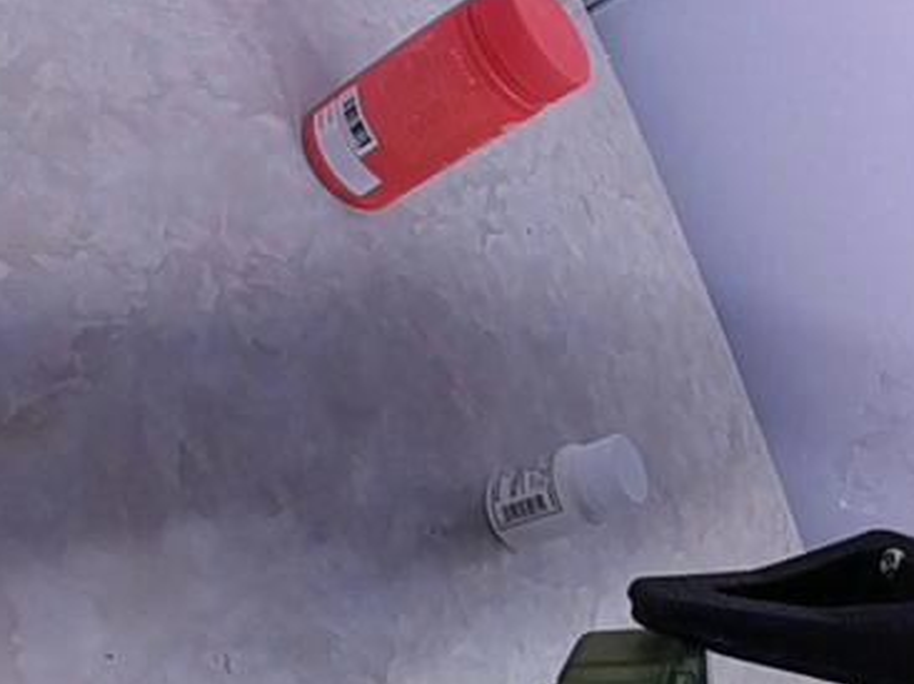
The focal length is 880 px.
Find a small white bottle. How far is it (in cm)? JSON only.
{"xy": [560, 495], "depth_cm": 33.5}
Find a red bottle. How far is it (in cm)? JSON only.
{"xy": [500, 58], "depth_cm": 28.9}
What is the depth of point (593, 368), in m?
0.481
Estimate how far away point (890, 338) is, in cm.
71.9
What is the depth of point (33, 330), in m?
0.207
